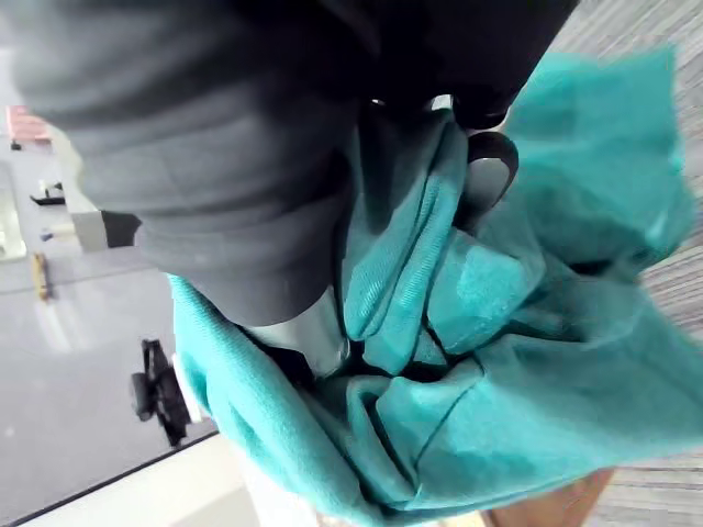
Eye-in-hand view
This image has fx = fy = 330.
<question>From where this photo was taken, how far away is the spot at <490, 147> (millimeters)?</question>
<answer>86 millimeters.</answer>
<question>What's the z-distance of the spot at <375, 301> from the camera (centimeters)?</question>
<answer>7.8 centimeters.</answer>
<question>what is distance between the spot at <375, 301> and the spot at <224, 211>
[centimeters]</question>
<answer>3.9 centimeters.</answer>
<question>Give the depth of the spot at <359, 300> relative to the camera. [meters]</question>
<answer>0.078 meters.</answer>
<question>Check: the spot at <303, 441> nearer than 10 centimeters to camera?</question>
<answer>Yes.</answer>
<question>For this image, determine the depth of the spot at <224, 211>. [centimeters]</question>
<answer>5.6 centimeters.</answer>
